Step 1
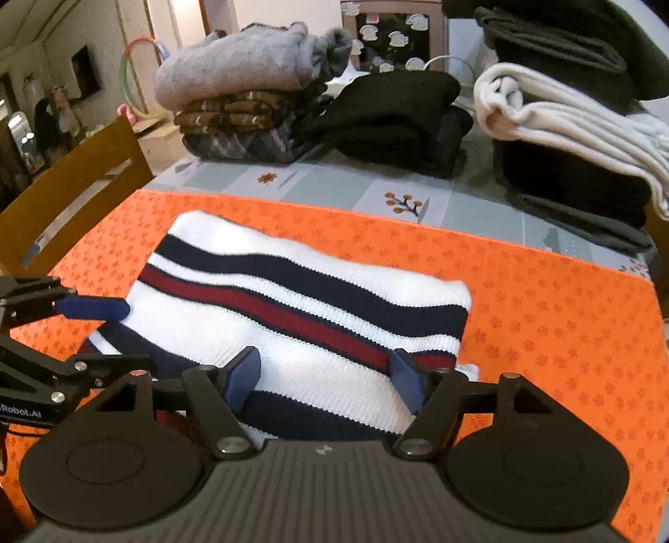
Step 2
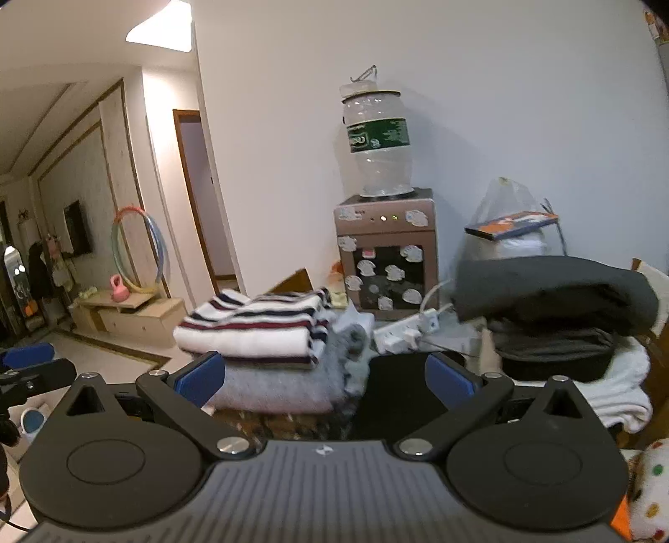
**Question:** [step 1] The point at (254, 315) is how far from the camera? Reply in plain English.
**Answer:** Measured from the camera, the point at (254, 315) is 179 millimetres away.

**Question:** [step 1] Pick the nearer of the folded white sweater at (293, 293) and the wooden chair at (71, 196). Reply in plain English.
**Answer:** Between the folded white sweater at (293, 293) and the wooden chair at (71, 196), the one that comes first in depth is the folded white sweater.

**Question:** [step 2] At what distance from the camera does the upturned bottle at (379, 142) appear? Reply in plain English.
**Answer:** Along the camera's viewing axis, the upturned bottle at (379, 142) is 737 millimetres out.

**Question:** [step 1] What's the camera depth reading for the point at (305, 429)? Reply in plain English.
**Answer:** The camera is separated from the point at (305, 429) by 121 millimetres.

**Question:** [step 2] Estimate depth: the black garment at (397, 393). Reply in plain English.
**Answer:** The camera's distance to the black garment at (397, 393) comes out to 483 millimetres.

